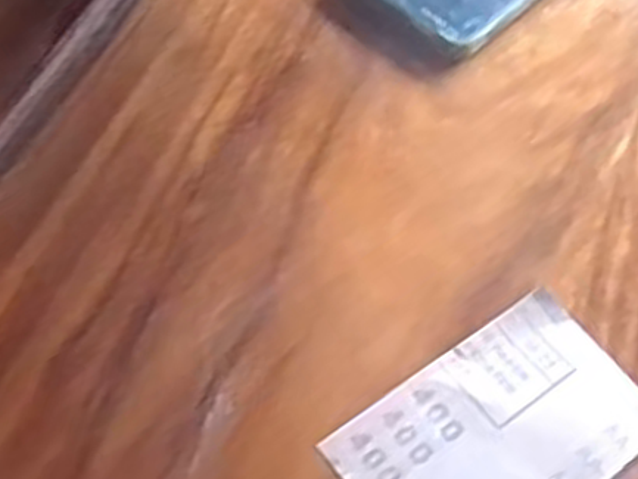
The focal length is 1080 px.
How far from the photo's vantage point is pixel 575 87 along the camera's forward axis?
489mm

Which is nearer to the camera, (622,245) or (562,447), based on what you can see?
(562,447)

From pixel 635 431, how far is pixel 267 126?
0.19 metres

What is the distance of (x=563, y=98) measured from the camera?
0.48 m

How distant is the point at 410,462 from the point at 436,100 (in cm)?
16.9

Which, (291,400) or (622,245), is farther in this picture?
(622,245)

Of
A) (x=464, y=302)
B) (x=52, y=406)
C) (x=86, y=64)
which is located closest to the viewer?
(x=52, y=406)

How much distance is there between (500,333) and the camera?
1.378ft

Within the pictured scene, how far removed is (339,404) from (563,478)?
0.08 meters

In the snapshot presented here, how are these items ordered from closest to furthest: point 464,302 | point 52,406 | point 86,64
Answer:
1. point 52,406
2. point 464,302
3. point 86,64

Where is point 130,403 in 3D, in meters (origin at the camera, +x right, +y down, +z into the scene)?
(-0.068, 0.059, 0.392)

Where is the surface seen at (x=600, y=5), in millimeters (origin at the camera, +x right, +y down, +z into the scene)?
(137, -114, 523)

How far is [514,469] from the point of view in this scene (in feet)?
1.28

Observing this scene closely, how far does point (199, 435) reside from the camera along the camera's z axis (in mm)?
387

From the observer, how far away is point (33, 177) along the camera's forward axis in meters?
0.44

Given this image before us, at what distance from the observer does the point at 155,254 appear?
424 mm

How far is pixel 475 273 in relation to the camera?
43.5cm

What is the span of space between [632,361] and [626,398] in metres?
0.02

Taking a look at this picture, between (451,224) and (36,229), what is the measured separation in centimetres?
16.7

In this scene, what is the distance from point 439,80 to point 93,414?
0.702 feet

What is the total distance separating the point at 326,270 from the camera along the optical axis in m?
0.43

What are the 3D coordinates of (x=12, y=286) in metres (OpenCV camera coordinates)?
(-0.116, 0.018, 0.411)
